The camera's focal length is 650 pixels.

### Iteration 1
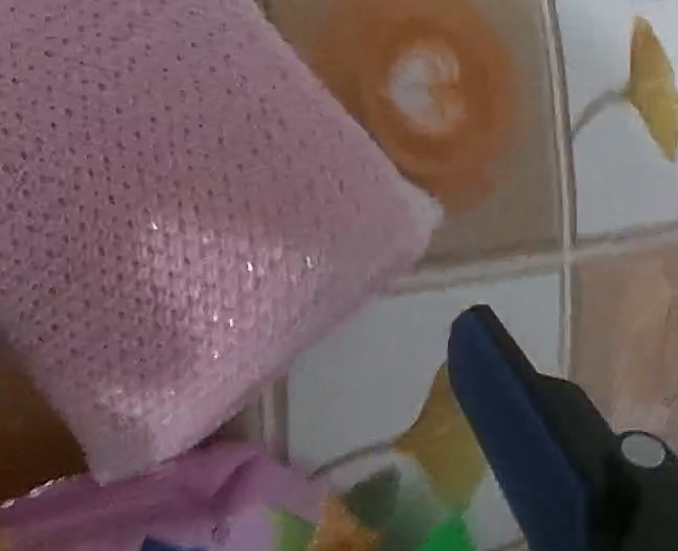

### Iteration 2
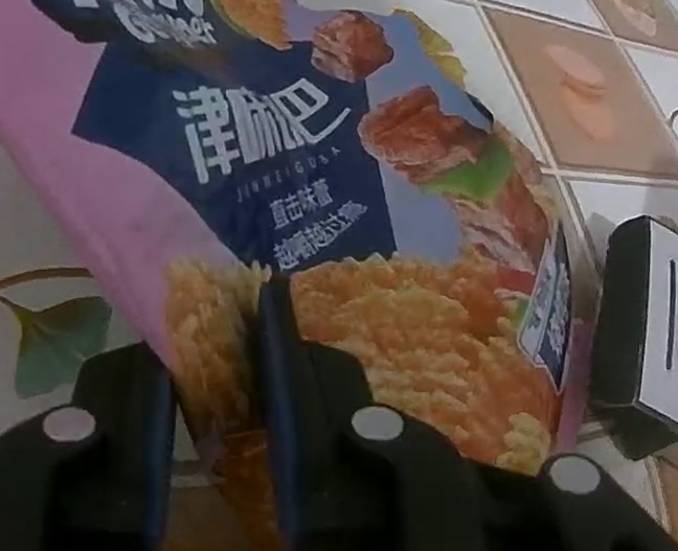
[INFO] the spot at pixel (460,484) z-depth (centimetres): 7.1
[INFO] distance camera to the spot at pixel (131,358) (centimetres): 8.9
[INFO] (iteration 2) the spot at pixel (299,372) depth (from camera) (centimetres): 8.9
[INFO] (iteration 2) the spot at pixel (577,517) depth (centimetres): 6.7
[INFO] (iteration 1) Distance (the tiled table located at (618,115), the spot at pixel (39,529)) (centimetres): 20.3
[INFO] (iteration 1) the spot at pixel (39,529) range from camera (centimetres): 11.8
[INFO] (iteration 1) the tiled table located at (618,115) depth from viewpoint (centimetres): 19.8
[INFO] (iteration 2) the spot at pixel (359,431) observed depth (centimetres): 7.7
